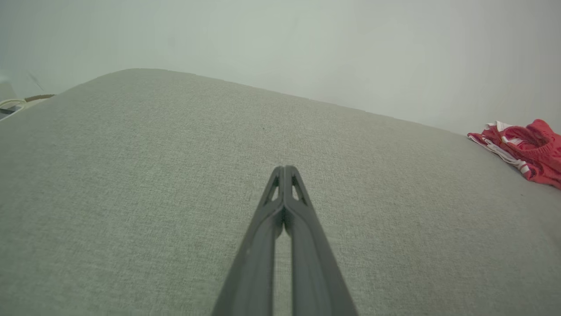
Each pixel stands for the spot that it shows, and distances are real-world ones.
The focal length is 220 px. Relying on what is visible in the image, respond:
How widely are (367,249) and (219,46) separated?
54.5 cm

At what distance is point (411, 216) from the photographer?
21.4 centimetres

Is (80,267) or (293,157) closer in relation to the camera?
(80,267)

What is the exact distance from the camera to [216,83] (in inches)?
15.46

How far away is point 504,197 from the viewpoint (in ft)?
0.899

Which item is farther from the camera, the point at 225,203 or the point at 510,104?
the point at 510,104

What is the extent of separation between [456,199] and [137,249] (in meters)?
0.320

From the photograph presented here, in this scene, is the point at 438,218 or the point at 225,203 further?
the point at 438,218

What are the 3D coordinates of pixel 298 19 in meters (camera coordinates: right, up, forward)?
(0.041, 0.328, 0.493)

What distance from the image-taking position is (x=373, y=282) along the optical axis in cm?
16.0

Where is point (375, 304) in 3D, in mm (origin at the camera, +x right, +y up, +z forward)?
(66, -102, 150)

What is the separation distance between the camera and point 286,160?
0.235 m

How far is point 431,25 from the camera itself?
496 millimetres

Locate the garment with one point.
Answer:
(525, 149)

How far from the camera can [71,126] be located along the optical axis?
220mm

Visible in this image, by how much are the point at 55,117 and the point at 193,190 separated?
201mm

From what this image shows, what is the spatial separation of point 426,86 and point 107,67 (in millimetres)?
867

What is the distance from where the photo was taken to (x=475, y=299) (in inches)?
6.53
